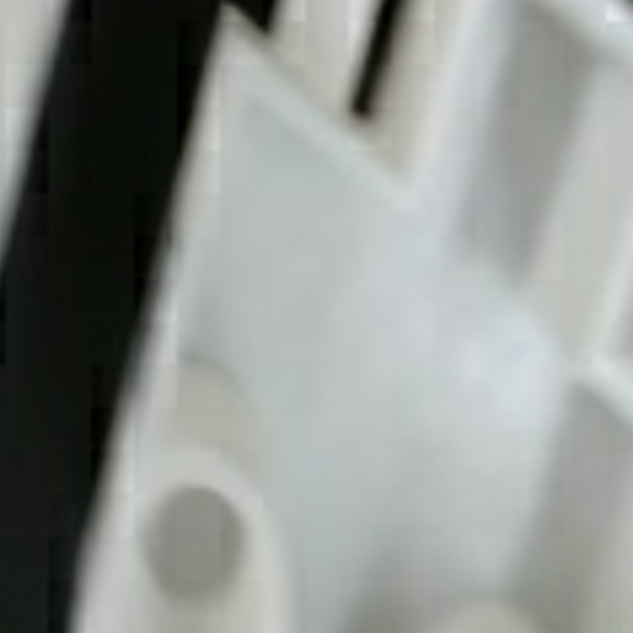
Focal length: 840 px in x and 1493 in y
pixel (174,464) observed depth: 14.4 cm
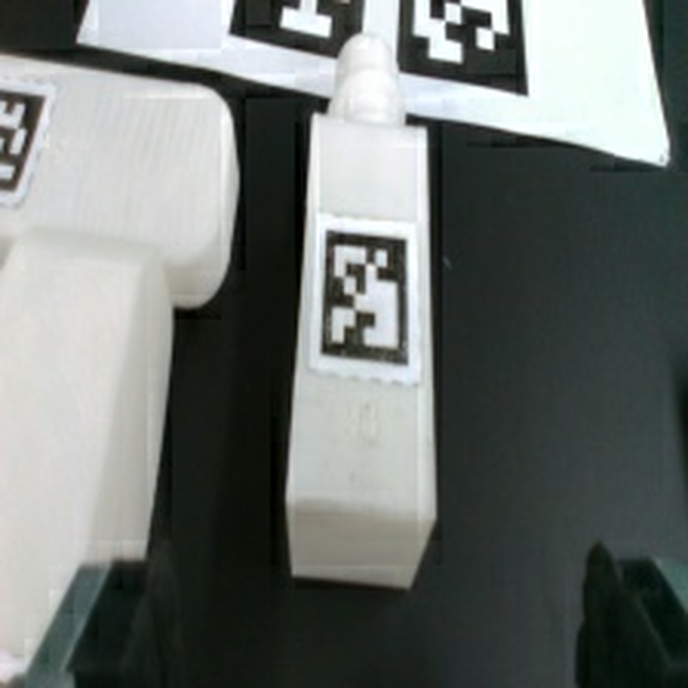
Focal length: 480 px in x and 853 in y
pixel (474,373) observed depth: 14.3 cm
